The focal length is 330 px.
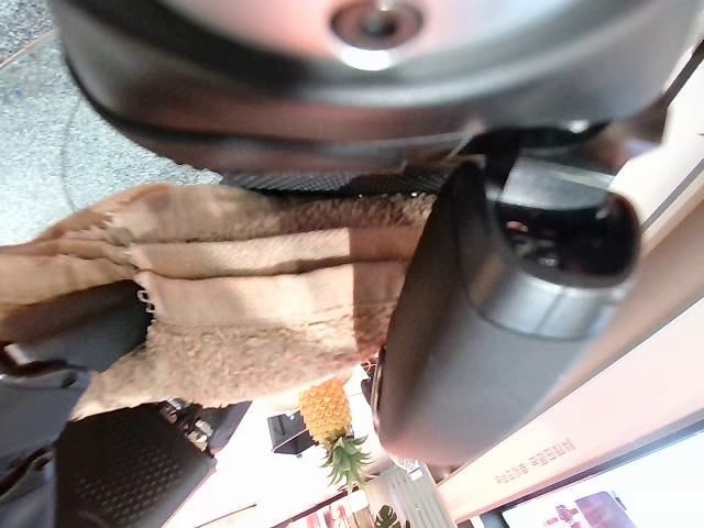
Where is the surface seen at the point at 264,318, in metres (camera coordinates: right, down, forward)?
(-0.029, 0.011, 0.095)

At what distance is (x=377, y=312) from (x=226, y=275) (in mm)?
45

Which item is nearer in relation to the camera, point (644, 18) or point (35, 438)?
point (644, 18)

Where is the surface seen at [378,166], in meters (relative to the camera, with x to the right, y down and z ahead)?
(0.002, -0.021, 0.061)

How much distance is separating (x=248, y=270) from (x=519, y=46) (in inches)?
3.15

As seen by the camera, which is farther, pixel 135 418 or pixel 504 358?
pixel 135 418

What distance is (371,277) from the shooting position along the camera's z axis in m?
0.093

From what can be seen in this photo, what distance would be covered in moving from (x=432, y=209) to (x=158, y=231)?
0.080 m

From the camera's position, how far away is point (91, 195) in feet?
1.904

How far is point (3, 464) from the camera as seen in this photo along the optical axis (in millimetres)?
86

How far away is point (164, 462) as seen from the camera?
0.525 ft

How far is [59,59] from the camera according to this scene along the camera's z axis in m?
0.441

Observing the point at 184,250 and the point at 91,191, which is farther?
the point at 91,191

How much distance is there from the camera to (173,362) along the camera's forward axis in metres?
0.100

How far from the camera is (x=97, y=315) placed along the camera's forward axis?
0.095 meters

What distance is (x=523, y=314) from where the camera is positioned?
0.164 ft

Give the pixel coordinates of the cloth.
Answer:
(253,297)

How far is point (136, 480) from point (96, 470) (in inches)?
0.67
